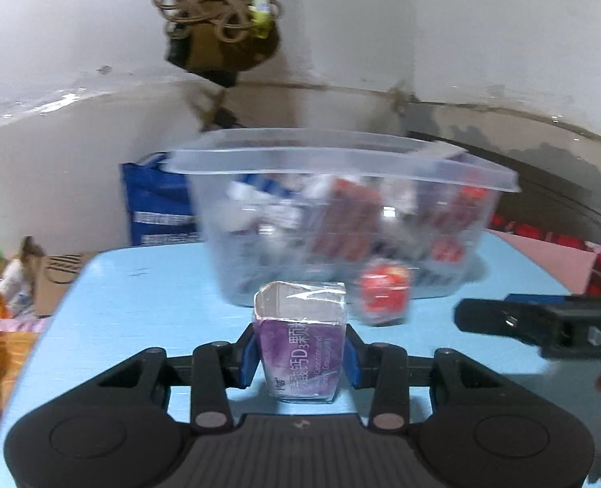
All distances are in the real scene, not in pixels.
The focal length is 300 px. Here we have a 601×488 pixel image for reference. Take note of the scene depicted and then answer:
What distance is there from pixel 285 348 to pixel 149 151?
32.93 inches

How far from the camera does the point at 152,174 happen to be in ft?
2.308

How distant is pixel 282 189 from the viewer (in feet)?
0.633

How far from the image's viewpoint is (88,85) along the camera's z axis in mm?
586

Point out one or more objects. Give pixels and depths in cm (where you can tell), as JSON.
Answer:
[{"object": "cardboard box", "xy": [57, 279], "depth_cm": 65.7}, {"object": "clear plastic bin", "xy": [339, 202]}, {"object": "blue table", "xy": [146, 299], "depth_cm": 24.4}, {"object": "blue bag", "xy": [154, 202], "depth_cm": 70.8}]

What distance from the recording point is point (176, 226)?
2.439 feet

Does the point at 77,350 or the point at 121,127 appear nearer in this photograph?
the point at 77,350

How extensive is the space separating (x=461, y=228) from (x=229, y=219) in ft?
0.608

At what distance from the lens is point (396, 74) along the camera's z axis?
3.640 ft

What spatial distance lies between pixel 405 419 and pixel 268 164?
5.99 inches

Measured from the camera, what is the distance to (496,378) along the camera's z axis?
70 mm

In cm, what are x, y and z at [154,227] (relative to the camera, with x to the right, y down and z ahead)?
(-38.3, -4.8, 72.1)

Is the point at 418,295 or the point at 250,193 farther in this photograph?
the point at 418,295

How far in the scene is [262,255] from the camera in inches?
8.63

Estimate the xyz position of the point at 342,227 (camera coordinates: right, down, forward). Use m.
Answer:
(0.030, -0.012, 0.213)

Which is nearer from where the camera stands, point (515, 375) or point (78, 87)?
point (515, 375)

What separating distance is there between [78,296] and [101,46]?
2.497 feet

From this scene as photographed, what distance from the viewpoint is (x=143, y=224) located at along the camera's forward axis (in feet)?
2.343
